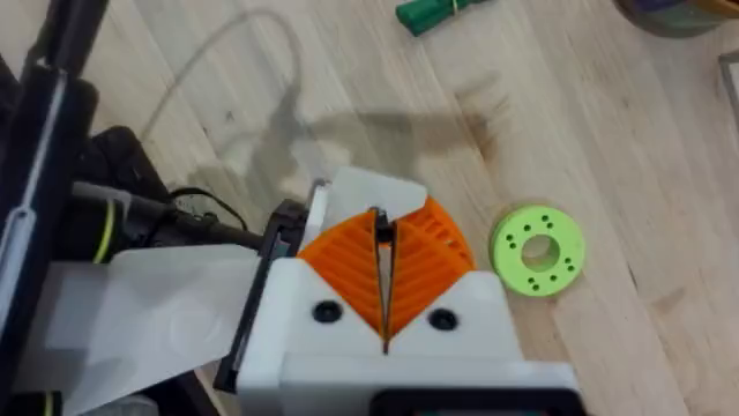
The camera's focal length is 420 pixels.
For pixel (342, 207) versus pixel (693, 359), closer to the camera is pixel (342, 207).
For pixel (265, 259) versus pixel (537, 240), closer to the camera is pixel (265, 259).
For pixel (350, 124) versus pixel (283, 243), closer to the camera is pixel (283, 243).
